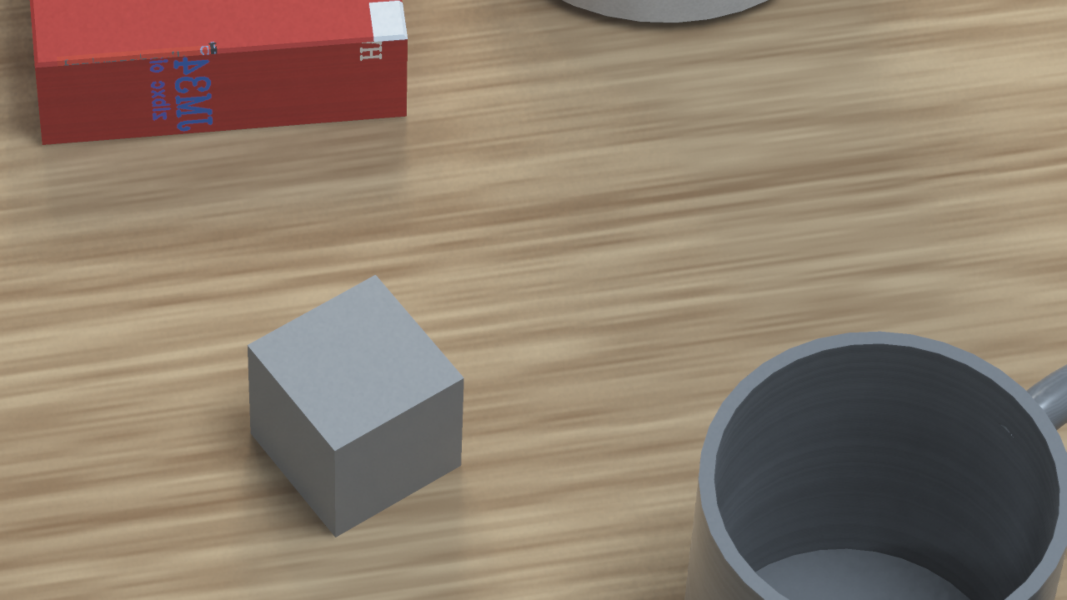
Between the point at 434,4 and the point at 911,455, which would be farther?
the point at 434,4

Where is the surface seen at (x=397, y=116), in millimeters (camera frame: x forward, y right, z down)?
(994, -31, -42)

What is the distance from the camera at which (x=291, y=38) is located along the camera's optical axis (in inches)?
38.20

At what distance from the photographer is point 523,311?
3.163 feet

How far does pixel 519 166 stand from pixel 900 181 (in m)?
0.086

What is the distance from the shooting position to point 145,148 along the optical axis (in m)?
0.988

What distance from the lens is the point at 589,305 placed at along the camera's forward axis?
0.966 meters

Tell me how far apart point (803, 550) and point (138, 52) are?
185 millimetres

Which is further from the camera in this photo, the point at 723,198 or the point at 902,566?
the point at 723,198

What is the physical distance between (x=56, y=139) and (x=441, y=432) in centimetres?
12.6

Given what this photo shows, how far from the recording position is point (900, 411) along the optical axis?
88.3 centimetres

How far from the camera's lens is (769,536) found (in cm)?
91.2

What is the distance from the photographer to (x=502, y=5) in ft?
3.334

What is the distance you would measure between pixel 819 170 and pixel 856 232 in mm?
19

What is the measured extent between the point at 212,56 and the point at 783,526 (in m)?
0.170

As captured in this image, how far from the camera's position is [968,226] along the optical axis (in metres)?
0.982

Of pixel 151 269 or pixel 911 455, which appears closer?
pixel 911 455

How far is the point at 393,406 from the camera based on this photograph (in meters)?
0.908

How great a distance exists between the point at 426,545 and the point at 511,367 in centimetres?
5.0

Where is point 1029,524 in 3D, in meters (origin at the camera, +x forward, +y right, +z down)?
(0.875, 0.099, 0.045)

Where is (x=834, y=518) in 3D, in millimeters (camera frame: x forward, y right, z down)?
(915, 63, 46)
